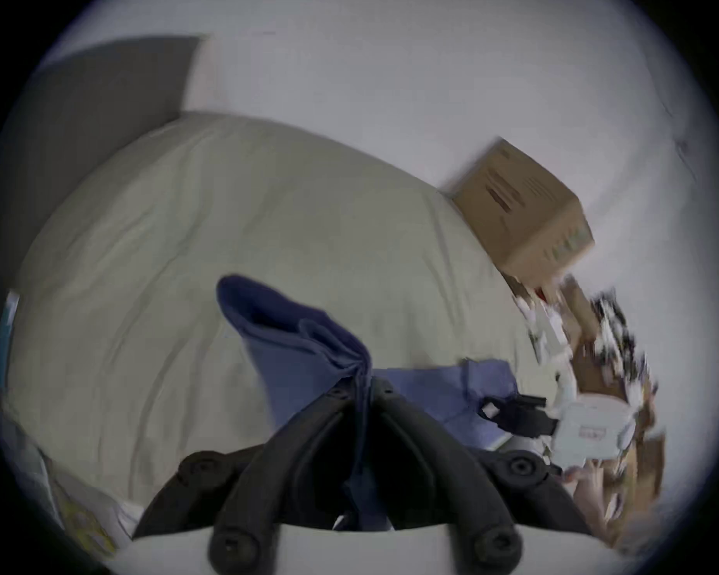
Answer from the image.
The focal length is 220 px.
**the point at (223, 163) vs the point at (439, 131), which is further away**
the point at (439, 131)

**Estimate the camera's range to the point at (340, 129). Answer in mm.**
836 millimetres

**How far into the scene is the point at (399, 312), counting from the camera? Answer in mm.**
411 millimetres

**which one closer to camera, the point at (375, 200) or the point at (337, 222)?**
the point at (337, 222)

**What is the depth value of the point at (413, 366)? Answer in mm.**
350 millimetres

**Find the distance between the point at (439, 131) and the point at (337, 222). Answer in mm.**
843 millimetres

